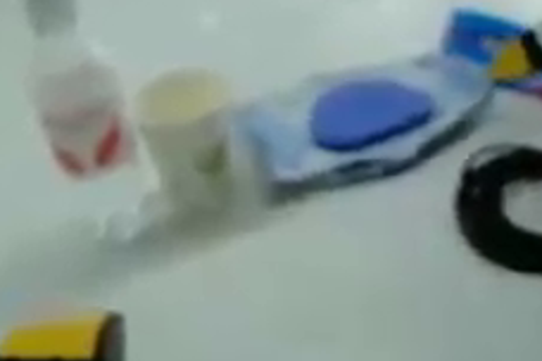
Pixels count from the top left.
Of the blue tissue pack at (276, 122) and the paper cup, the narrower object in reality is the paper cup.
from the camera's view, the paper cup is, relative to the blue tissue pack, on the left.
